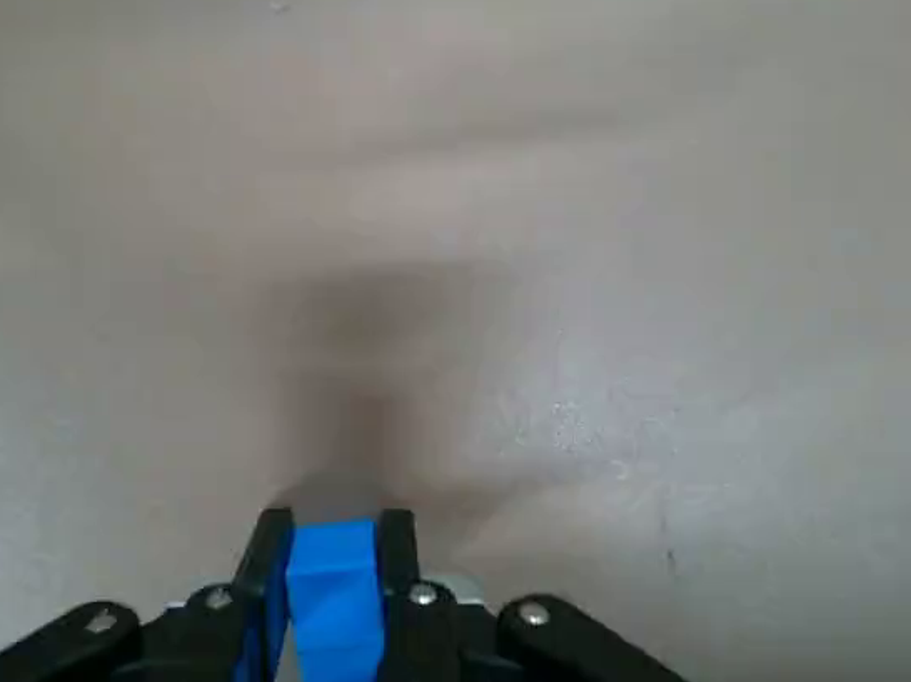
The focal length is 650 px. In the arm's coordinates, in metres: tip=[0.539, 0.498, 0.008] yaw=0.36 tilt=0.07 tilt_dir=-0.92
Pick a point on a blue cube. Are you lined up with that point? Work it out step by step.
Blue cube: pixel (336, 617)
Spot straight below the gripper: (343, 537)
Error right in the image ≈ -0.001 m
Error up in the image ≈ -0.003 m
Image right, in the arm's axes = (cos(yaw), sin(yaw)) = (cos(0.36), sin(0.36)) = (0.936, 0.352)
Image up, in the arm's axes = (-sin(yaw), cos(yaw)) = (-0.352, 0.936)
Move = error right × image right + error up × image up = -0.001 × (0.936, 0.352) + (-0.003) × (-0.352, 0.936) = (0.000, -0.003) m
Goal = tip + move = (0.539, 0.498) + (0.000, -0.003) = (0.539, 0.495) m
Length of the move = √(0.000² + (-0.003)²) = 0.003 m
Lined up (within 0.02 m)? 0.003 < 0.02, so yes
